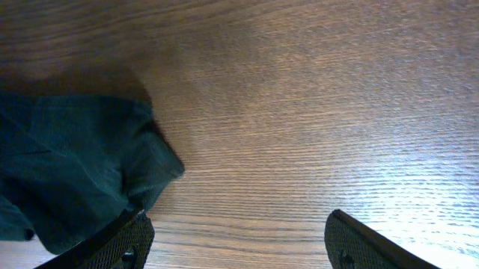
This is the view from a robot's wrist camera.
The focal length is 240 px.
required lateral move for the garment located at (90,165): left
the garment located at (90,165) camera depth: 189 millimeters
